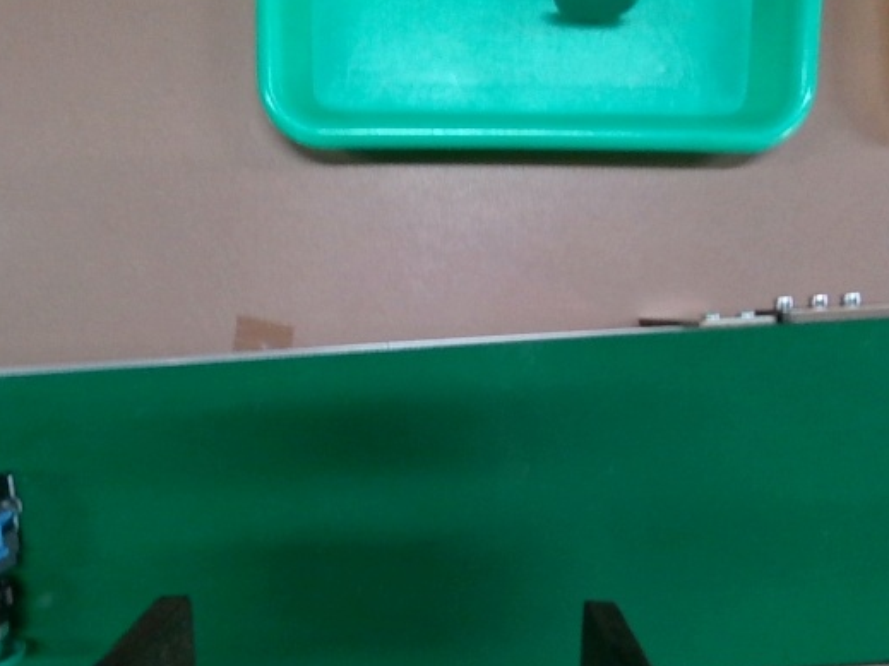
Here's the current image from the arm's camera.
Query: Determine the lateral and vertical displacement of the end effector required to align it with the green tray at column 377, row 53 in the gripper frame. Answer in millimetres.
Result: 16 millimetres to the left / 196 millimetres up
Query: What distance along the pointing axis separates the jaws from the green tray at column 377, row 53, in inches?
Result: ~7.0 inches
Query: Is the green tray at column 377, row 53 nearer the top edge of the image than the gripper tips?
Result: yes
